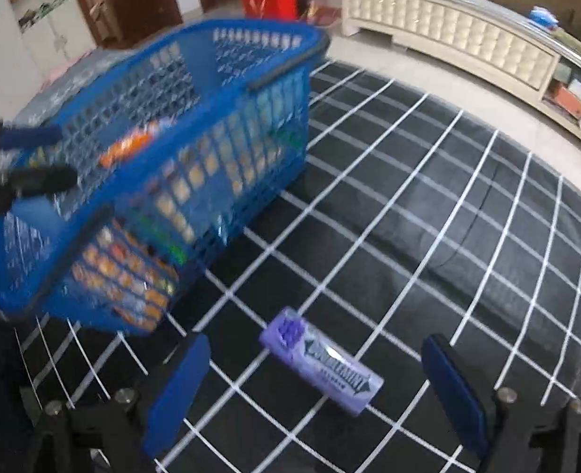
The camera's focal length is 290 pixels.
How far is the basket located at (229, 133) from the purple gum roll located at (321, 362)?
138 mm
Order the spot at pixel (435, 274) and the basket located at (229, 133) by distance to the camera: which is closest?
the basket located at (229, 133)
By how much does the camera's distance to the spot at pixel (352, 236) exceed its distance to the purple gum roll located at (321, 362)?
63 mm
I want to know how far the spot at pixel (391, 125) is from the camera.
278 mm
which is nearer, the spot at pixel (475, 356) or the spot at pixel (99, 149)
the spot at pixel (475, 356)
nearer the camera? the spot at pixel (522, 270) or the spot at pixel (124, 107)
the spot at pixel (522, 270)
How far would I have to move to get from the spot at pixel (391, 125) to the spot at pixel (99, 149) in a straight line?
298 mm
